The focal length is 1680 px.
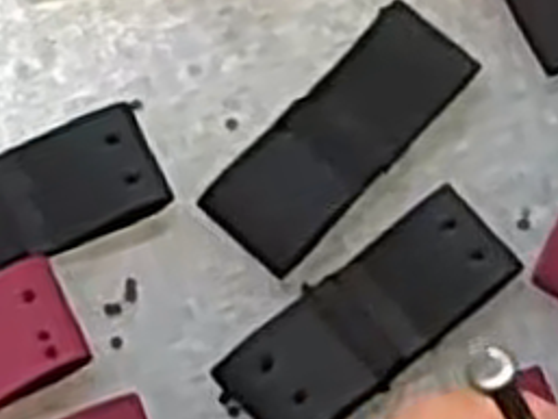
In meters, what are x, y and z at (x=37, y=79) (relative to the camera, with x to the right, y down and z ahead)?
(-0.053, -0.029, 0.369)

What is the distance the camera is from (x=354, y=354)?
0.351 m

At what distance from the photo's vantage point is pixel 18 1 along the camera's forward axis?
0.374m

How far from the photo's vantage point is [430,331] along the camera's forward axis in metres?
0.353

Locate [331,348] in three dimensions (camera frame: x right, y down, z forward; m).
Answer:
(0.011, 0.029, 0.351)

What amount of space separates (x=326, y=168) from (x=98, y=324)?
0.059m

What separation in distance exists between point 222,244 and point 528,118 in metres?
0.075

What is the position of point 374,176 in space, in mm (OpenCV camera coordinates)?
(21, -7, 363)

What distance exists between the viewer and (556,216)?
36.7 centimetres

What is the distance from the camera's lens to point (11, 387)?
341 mm

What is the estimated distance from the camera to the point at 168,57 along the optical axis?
1.224 ft

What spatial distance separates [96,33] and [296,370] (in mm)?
89

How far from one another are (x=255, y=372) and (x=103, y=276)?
39 millimetres

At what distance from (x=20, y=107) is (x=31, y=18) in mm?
21

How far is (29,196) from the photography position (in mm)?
358

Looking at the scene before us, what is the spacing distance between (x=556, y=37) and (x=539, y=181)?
3.3cm

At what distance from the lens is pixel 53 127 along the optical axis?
14.43 inches

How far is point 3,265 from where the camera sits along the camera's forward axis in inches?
13.88
